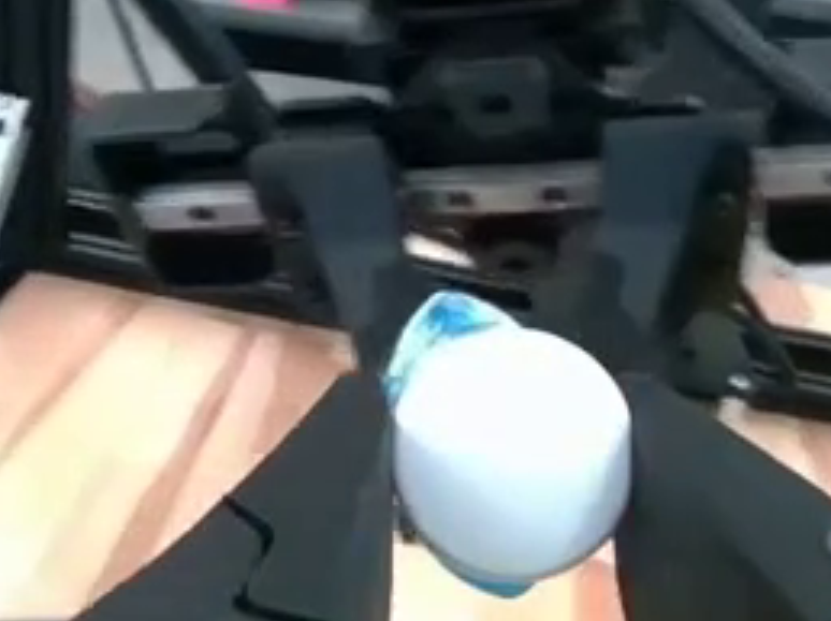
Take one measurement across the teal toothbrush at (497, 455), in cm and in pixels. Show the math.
True size ≈ 2.4 cm
Endpoints: (445, 566), (553, 336)
Apparent size = √((553 − 445)² + (566 − 336)²) = 254 px
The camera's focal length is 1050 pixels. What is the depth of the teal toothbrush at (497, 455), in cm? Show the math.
Distance from the camera = focal length × true size / apparent size = 1050 × 2.4 / 254 = 9.9 cm
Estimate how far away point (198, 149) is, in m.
0.226
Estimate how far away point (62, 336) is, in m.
0.568
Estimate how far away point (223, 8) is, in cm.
94.1
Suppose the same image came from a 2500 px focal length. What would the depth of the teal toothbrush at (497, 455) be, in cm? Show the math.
Distance from the camera = focal length × true size / apparent size = 2500 × 2.4 / 254 = 23.6 cm
